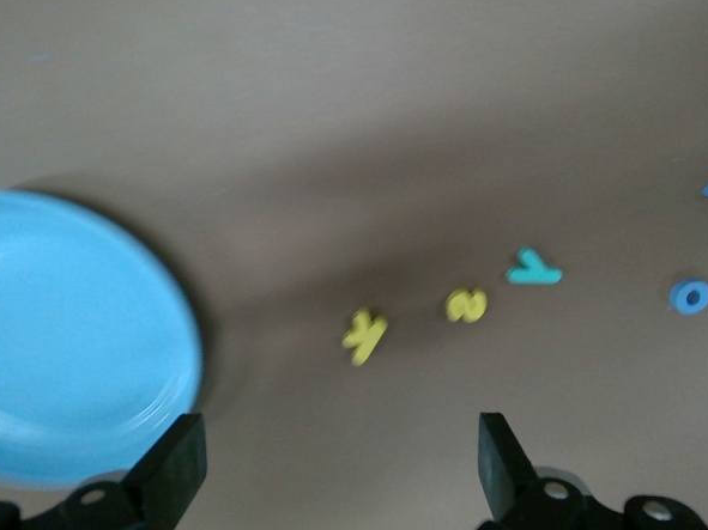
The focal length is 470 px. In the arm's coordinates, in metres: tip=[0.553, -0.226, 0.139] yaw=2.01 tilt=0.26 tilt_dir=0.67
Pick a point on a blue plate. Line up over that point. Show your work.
Blue plate: at (94, 341)
Where the gripper would land: (342, 269)
Error right in the image ~ -0.162 m
Error up in the image ~ -0.039 m
Image right, in the arm's axes = (cos(yaw), sin(yaw)) = (cos(2.01), sin(2.01)) = (-0.425, 0.905)
Image up, in the arm's axes = (-sin(yaw), cos(yaw)) = (-0.905, -0.425)
Move = error right * image right + error up * image up = -0.162 * (-0.425, 0.905) + (-0.039) * (-0.905, -0.425) = (0.104, -0.130) m
Target = tip + move = (0.553, -0.226) + (0.104, -0.130) = (0.657, -0.356) m
Distance to move = sqrt(0.104**2 + (-0.130)**2) = 0.166 m
Already lined up (within 0.02 m)? 0.166 >= 0.02, so no
